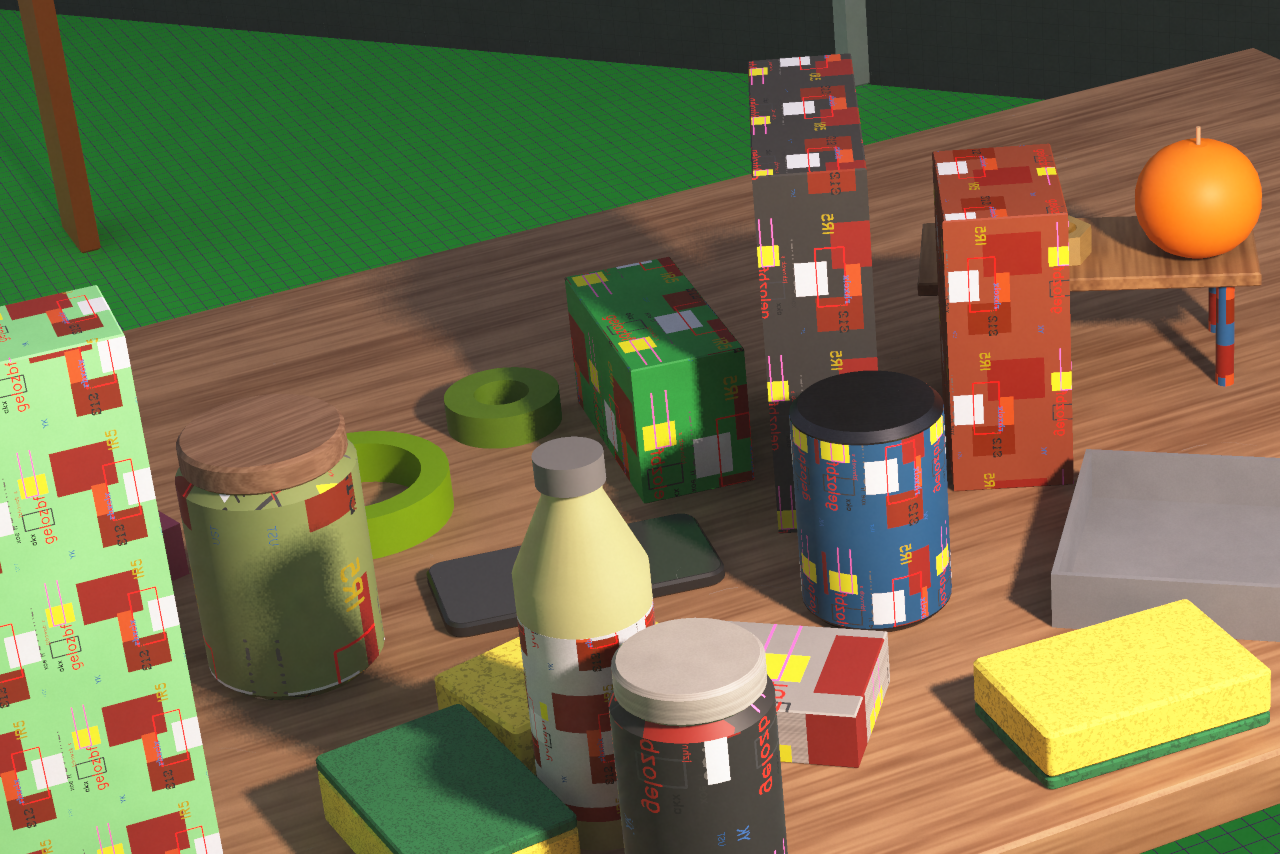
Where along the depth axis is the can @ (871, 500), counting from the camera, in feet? 4.3 ft
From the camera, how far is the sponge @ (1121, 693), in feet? 4.0 ft
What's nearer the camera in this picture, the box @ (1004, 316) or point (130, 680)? Point (130, 680)
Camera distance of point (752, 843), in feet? 3.7 ft
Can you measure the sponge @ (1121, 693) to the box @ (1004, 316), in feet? 0.9 ft
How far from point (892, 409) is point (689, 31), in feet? 10.8 ft
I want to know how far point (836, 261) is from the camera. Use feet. 4.5 ft
